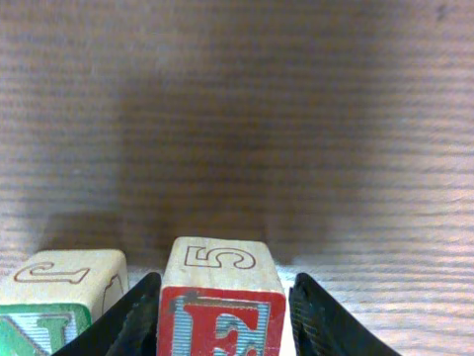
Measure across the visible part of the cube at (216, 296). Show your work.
Actual size ≈ 2.9 cm
Endpoints: (161, 296), (284, 296)
Apparent size = 284 - 161 = 123 px
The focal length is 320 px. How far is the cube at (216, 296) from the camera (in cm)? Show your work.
Distance from the camera = focal length * actual size / apparent size = 320 * 2.9 / 123 = 7.5 cm
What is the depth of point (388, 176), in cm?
10.1
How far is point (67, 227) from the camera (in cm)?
10.2
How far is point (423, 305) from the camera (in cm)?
11.0
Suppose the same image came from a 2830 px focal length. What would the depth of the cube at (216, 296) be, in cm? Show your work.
Distance from the camera = focal length * actual size / apparent size = 2830 * 2.9 / 123 = 66.7 cm
